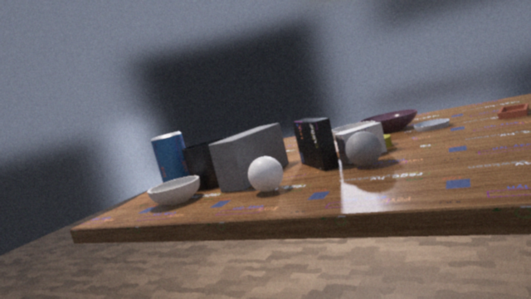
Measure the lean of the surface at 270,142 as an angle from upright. About 0°.
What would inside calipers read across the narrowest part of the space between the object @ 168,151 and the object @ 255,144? About 131mm.
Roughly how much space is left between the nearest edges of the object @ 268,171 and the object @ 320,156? About 77mm.
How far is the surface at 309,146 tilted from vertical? About 0°.
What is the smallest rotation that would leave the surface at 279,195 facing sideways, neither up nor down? About 90°.
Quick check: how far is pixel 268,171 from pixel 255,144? About 134mm.
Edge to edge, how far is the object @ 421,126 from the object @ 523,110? About 87mm.
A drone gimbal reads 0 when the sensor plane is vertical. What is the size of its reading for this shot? About 8°.
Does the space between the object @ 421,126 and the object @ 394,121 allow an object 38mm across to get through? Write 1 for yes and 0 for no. 0
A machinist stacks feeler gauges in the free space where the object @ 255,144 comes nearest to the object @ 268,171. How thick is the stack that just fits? About 35mm.
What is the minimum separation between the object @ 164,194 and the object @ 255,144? About 36mm.
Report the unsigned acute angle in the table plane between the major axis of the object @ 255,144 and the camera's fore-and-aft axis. About 33°.
